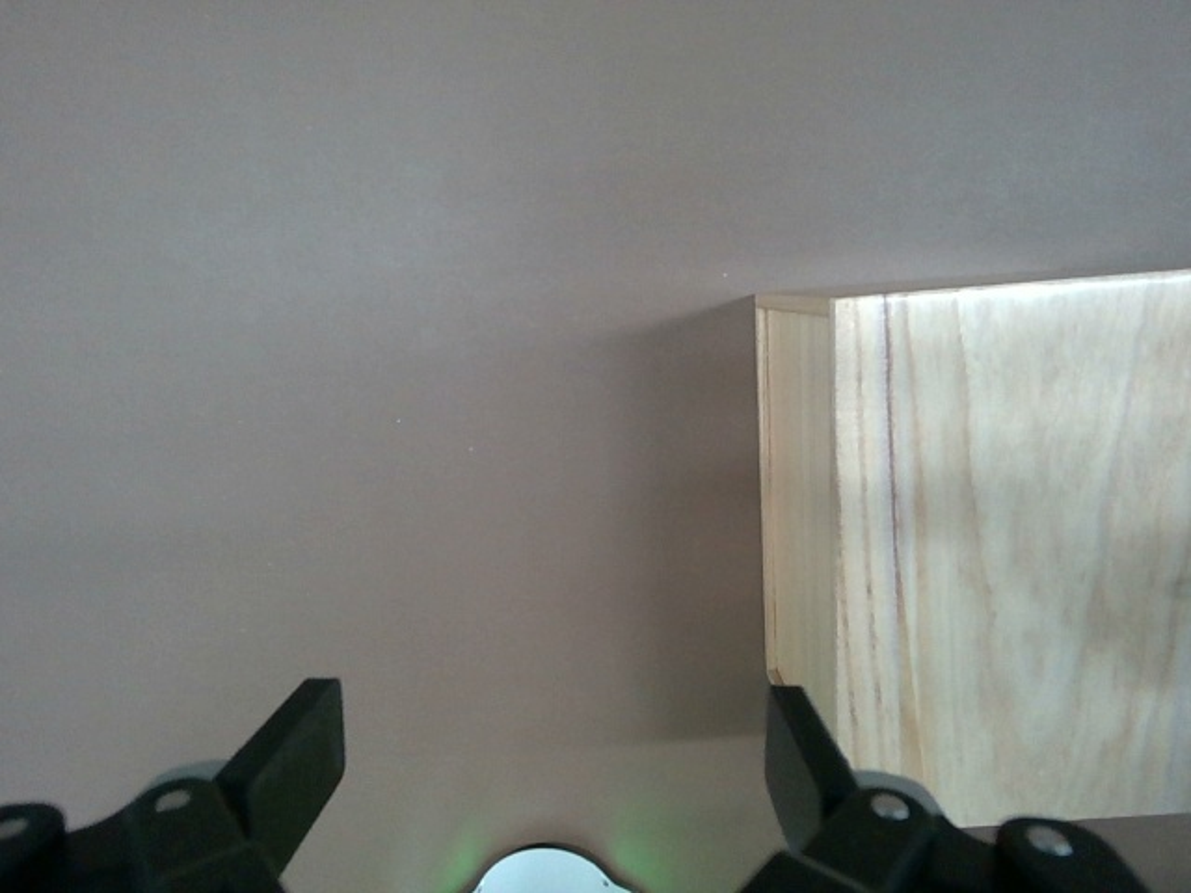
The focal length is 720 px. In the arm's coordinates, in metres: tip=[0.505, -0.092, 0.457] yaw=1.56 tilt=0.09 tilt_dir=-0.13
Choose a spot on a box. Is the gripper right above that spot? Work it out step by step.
Box: at (985, 540)
Where the gripper would land: (595, 429)
Error right in the image ≈ 0.230 m
Error up in the image ≈ -0.040 m
Image right, in the arm's axes = (cos(yaw), sin(yaw)) = (cos(1.56), sin(1.56)) = (0.011, 1.000)
Image up, in the arm's axes = (-sin(yaw), cos(yaw)) = (-1.000, 0.011)
Move = error right × image right + error up × image up = 0.230 × (0.011, 1.000) + (-0.040) × (-1.000, 0.011) = (0.043, 0.230) m
Target = tip + move = (0.505, -0.092) + (0.043, 0.230) = (0.548, 0.138) m
Length of the move = √(0.043² + 0.230²) = 0.234 m
Lined up (within 0.02 m)? 0.234 ≥ 0.02, so no
